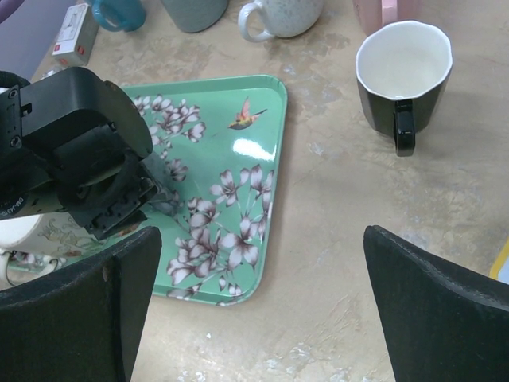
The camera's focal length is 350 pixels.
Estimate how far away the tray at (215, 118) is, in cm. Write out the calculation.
Real span ≈ 30.8 cm
Edges: (177, 297), (208, 80)
Span in pixels = √((208 − 177)² + (297 − 80)²) = 219 px
Distance = focal length × real span ÷ span in pixels = 350 × 30.8 ÷ 219 = 49.2 cm
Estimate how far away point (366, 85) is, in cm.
32.4
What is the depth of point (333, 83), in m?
0.456
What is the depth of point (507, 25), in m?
0.405
